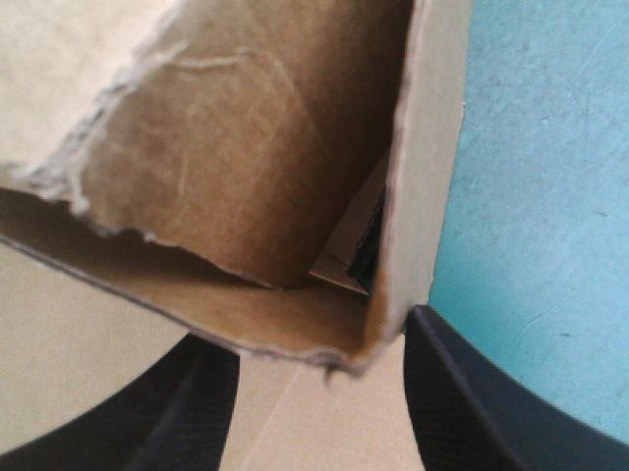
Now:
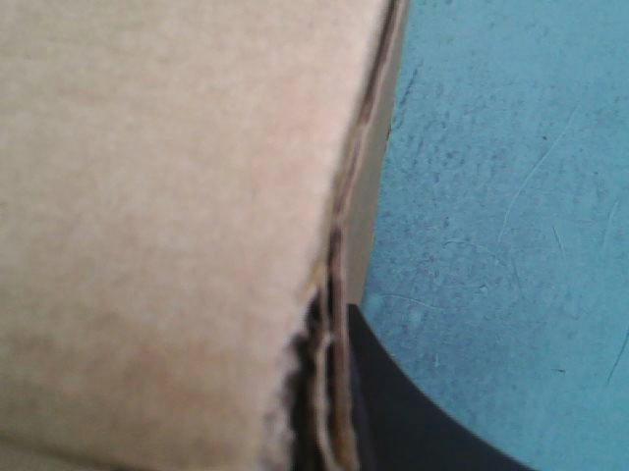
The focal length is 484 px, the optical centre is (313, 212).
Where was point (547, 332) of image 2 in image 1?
[602, 174]
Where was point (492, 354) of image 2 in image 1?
[533, 186]
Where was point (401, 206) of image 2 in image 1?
[481, 23]
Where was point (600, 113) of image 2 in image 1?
out of view
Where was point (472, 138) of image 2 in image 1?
out of view
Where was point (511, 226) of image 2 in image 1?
[600, 58]
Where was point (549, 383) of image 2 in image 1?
[585, 222]
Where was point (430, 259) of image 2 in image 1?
[497, 84]
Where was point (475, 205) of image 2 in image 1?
[565, 30]
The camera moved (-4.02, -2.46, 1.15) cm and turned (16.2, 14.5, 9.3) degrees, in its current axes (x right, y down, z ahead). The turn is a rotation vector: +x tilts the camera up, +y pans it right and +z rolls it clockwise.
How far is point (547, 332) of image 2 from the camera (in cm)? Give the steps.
Same point in image 1: (602, 174)
Lens distortion: small
Without the rotation = (602, 174) rotated by (-16.2, -14.5, -9.3) degrees = (458, 276)
Shift in x = 458 - 547 = -89 px
Pixels from centre = 458 - 313 = 145 px
Depth = (focal length × move right - pixels from centre × move ahead) / shift = (484 × (-4.02) - 145 × 1.15) / (-89) = (-1945.68 - 166.75) / (-89) = -2112.43 / (-89) = 23.7 cm
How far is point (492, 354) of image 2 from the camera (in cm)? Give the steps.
Same point in image 1: (533, 186)
Lens distortion: small
Without the rotation = (533, 186) rotated by (-16.2, -14.5, -9.3) degrees = (404, 298)
Shift in x = 404 - 492 = -88 px
Pixels from centre = 404 - 313 = 91 px
Depth = (focal length × move right - pixels from centre × move ahead) / shift = (484 × (-4.02) - 91 × 1.15) / (-88) = (-1945.68 - 104.65) / (-88) = -2050.33 / (-88) = 23.3 cm
